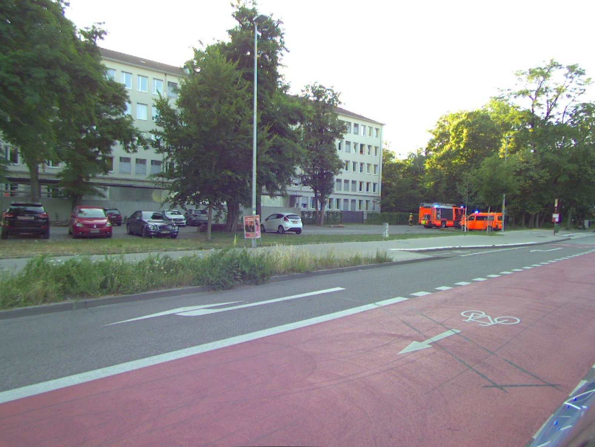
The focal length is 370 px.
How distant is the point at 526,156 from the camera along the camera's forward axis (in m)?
46.5

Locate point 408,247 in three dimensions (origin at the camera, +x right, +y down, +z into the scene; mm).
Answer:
(5168, 1056, 17591)

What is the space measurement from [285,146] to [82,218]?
1170cm

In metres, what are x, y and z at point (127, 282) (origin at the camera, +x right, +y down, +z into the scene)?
(-3.28, 1.10, 6.98)

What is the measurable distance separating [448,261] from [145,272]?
10.4 metres

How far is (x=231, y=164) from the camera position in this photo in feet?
57.7

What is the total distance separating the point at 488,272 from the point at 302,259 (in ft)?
17.5

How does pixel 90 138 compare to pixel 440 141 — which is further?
pixel 440 141

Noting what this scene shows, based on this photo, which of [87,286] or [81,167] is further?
[81,167]

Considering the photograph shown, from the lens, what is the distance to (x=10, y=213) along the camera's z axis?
1554 centimetres

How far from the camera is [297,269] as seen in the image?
9.80 m

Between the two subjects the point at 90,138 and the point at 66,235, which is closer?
the point at 66,235

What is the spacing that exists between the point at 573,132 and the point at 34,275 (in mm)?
57921

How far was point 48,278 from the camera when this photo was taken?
6.44 meters

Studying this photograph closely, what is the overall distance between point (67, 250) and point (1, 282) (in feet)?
17.6

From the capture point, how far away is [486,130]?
56.7 meters

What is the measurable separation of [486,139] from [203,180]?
57.0m

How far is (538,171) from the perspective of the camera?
4557 centimetres

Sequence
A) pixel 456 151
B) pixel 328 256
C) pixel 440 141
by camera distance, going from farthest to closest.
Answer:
1. pixel 440 141
2. pixel 456 151
3. pixel 328 256

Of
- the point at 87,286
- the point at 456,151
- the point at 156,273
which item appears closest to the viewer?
the point at 87,286

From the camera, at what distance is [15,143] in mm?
14823

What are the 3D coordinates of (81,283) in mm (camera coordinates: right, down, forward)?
(-3871, 1026, 6437)

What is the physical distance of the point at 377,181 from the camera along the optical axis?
68660 mm
